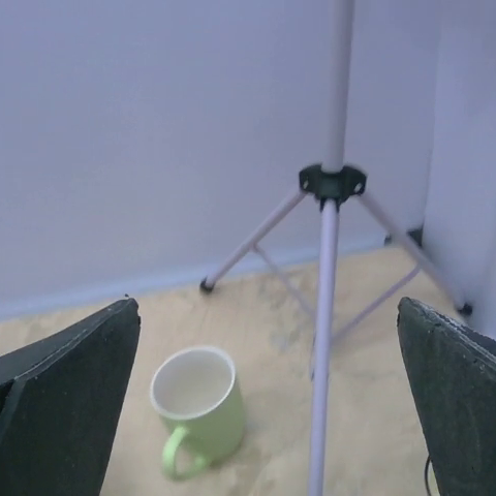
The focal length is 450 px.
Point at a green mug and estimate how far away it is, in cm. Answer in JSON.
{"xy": [195, 388], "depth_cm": 47.5}
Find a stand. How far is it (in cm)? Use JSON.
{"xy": [330, 180], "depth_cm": 39.0}
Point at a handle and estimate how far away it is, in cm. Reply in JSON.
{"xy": [172, 446], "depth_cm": 38.5}
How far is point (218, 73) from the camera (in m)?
0.548
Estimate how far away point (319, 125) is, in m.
0.604
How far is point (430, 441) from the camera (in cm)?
11.9
